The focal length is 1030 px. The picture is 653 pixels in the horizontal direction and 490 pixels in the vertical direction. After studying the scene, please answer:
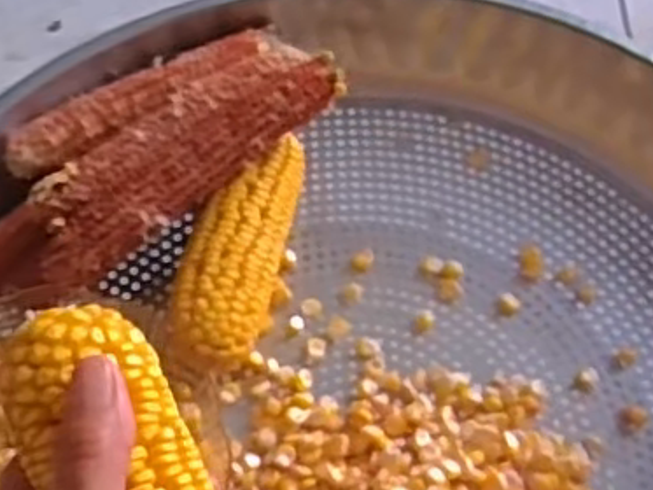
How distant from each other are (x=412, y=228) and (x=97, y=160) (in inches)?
6.73

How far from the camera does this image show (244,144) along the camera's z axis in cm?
50.4

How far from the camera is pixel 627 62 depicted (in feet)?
1.779

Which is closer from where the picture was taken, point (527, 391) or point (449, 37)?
point (527, 391)

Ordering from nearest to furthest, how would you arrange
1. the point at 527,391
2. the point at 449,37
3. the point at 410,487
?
the point at 410,487 < the point at 527,391 < the point at 449,37

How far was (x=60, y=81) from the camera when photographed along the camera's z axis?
0.543m

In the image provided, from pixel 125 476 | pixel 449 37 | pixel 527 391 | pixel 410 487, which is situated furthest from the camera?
pixel 449 37

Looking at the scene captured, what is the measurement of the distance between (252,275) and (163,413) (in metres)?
0.166

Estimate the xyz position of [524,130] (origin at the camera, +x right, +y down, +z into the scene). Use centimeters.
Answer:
(11.3, -6.5, 58.9)

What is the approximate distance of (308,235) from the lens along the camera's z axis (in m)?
0.557

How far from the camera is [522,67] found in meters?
0.570

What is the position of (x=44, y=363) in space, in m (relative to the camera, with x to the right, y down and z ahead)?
(-0.092, 0.039, 0.334)

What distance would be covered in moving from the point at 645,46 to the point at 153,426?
88.3 centimetres

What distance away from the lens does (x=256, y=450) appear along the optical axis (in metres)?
0.489

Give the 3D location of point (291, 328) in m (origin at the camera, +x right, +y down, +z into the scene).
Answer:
(-0.018, 0.043, 0.525)

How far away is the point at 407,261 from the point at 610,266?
0.108 m

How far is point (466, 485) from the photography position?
47.0cm

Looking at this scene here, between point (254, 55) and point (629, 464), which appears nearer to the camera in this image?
point (629, 464)

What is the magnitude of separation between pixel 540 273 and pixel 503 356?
5.2 centimetres

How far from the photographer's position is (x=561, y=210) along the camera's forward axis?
22.15 inches

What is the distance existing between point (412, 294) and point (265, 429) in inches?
4.28

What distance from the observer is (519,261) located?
1.786 feet

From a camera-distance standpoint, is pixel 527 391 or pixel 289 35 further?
pixel 289 35
